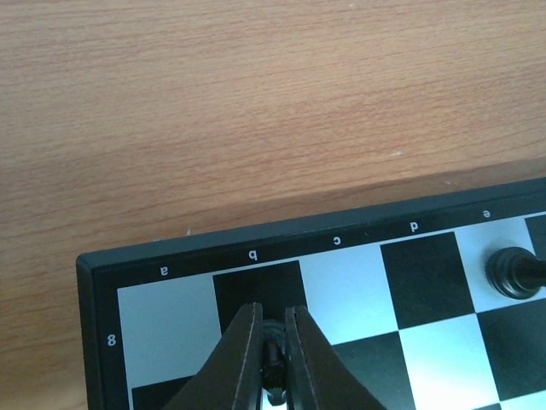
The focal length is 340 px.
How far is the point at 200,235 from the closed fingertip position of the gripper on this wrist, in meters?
0.044

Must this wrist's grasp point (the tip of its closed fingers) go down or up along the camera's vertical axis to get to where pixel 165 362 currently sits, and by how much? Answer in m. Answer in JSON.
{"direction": "down", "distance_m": 0.018}

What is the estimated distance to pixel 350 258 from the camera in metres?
0.124

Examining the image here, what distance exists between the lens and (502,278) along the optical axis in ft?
0.401

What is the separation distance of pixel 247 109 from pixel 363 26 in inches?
2.88

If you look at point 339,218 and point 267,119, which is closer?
point 339,218

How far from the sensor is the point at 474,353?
0.399 ft

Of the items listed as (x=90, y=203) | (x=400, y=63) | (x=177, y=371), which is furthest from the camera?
(x=400, y=63)

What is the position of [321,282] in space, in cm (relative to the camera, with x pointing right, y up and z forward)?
(1.8, -2.8, 12.1)

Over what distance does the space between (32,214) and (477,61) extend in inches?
8.48

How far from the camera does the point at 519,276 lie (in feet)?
0.387

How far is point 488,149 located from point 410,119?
0.132 ft

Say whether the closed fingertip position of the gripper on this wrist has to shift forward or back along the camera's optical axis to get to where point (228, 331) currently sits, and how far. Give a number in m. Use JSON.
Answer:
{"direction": "back", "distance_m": 0.019}

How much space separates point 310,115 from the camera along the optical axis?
15.1cm

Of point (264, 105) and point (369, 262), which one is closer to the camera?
point (369, 262)

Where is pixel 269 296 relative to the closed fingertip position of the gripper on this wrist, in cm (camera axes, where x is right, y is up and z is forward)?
(-0.2, 0.3, 2.3)

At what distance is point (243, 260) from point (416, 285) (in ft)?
0.214

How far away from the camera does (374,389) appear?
0.116m

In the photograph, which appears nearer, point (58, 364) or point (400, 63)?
point (58, 364)

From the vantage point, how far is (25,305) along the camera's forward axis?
0.125 meters

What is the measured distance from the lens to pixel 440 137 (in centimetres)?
15.6

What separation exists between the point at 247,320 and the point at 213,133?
0.292 feet

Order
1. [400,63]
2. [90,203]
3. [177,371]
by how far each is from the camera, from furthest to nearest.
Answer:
[400,63], [90,203], [177,371]

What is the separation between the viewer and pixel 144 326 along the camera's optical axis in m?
0.113

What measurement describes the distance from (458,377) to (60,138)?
0.181 meters

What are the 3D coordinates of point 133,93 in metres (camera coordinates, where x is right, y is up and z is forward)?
(-0.060, 0.049, 0.145)

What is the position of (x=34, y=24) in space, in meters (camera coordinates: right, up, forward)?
(-0.104, 0.080, 0.146)
